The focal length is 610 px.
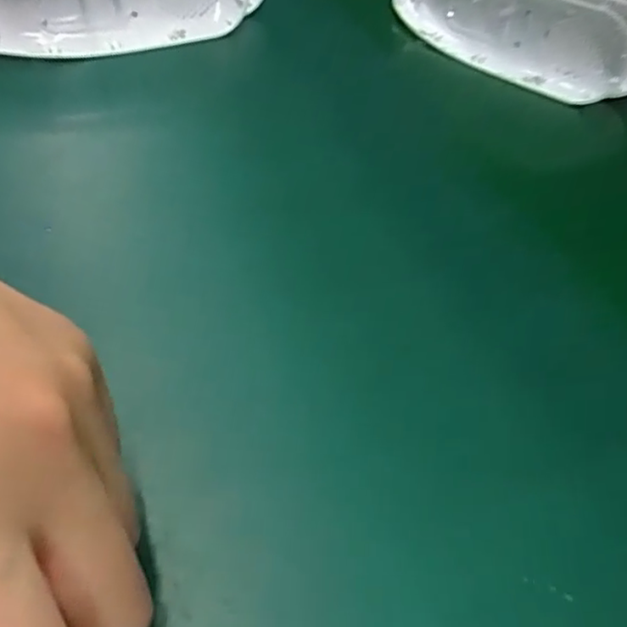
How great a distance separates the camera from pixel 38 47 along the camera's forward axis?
35.5cm

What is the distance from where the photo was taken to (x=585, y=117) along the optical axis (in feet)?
1.241

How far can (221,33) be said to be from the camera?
0.388m

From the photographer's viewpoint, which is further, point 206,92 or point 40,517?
point 206,92

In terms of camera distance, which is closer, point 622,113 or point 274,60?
point 622,113

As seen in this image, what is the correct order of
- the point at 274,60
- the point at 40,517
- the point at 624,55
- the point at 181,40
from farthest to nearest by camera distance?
the point at 274,60
the point at 181,40
the point at 624,55
the point at 40,517

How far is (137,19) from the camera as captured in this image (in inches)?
14.75

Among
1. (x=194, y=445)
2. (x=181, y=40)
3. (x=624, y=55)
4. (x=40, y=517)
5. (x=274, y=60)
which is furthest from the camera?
(x=194, y=445)

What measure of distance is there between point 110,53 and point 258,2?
112mm

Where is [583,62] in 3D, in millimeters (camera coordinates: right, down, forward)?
(162, -151, 372)

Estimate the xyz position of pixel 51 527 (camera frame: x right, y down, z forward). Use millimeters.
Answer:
(-50, 40, 113)

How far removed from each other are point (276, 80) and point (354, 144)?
0.311 feet

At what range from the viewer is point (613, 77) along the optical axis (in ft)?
1.161

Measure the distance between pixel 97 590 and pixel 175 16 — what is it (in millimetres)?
364

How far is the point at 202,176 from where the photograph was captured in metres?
0.451

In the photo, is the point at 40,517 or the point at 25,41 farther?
the point at 25,41

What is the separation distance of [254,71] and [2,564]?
15.00 inches

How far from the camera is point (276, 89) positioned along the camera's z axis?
0.432 meters

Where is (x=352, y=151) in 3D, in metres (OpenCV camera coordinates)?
(0.031, -0.131, 0.494)

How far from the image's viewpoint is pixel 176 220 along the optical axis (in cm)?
46.3

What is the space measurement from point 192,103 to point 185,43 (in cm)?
4.2

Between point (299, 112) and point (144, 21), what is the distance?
4.98 inches

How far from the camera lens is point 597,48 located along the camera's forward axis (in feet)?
1.179
